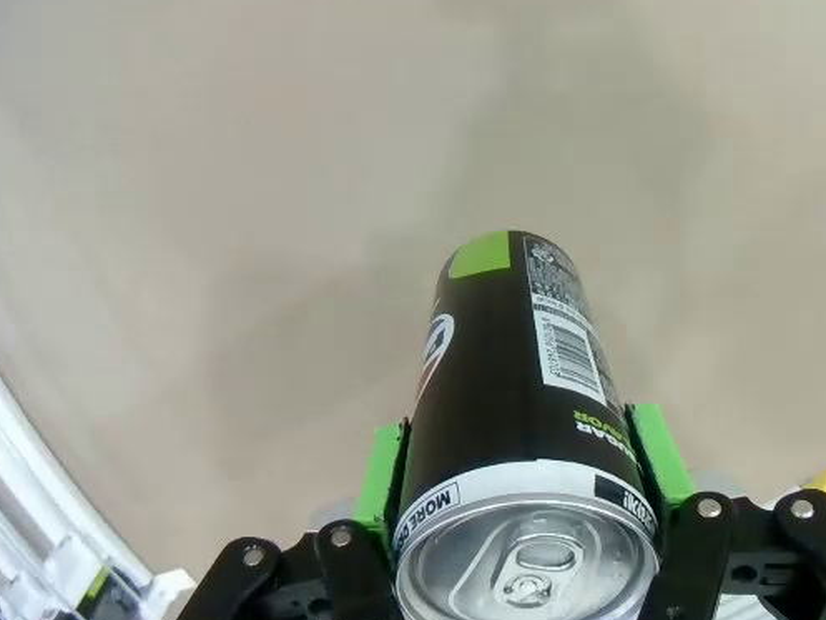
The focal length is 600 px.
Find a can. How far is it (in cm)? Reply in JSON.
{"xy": [524, 534], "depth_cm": 10.6}
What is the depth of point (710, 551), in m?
0.09
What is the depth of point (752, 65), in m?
0.27
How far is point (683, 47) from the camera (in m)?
0.26
